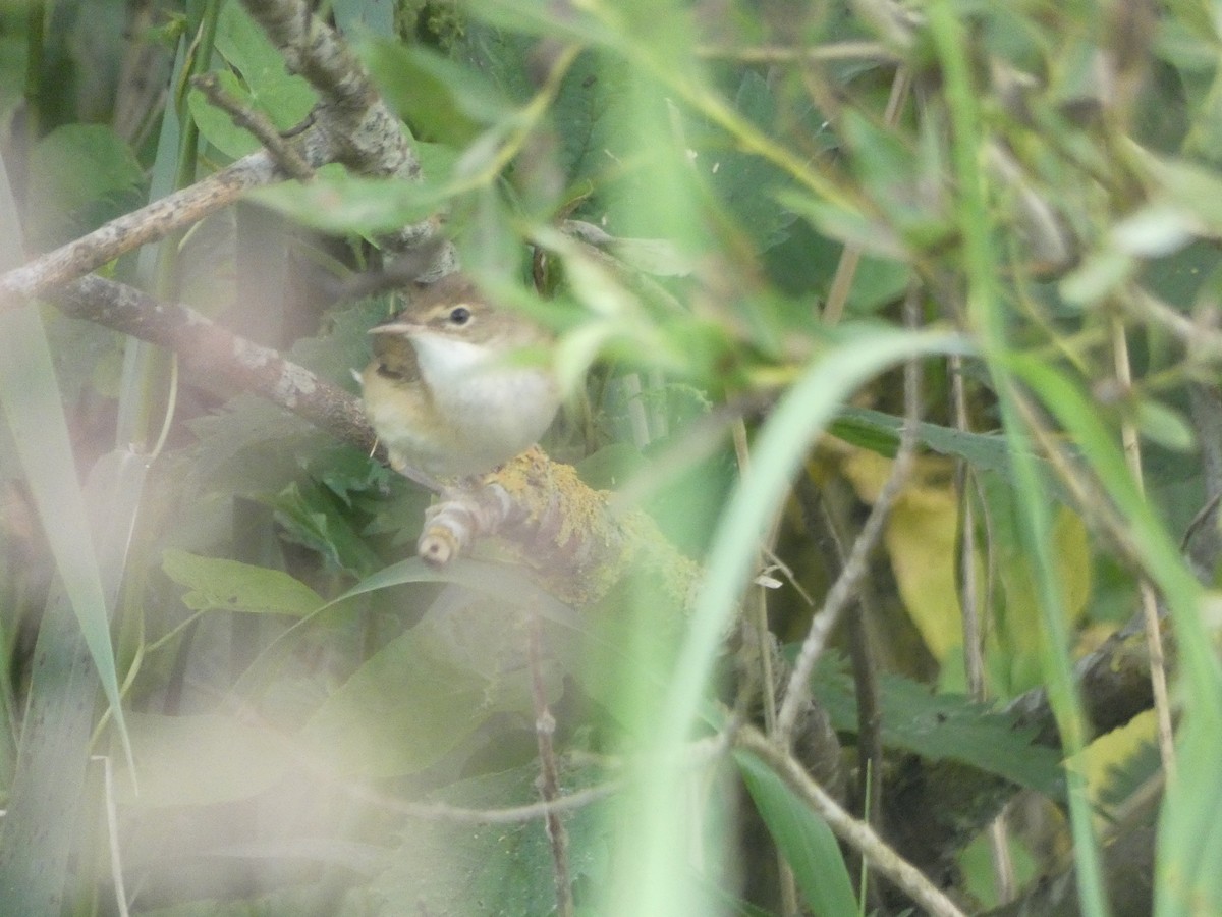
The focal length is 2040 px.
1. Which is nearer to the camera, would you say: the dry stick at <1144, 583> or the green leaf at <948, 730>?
dry stick
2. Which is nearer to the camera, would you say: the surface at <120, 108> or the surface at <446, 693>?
surface at <446, 693>
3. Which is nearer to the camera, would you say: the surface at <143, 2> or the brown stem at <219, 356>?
brown stem at <219, 356>
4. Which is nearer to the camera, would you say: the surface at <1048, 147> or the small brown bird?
surface at <1048, 147>
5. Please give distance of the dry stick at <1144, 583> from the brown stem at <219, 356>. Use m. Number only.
0.348
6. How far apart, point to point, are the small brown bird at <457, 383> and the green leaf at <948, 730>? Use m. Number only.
0.263
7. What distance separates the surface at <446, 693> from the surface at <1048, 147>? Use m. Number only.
0.397
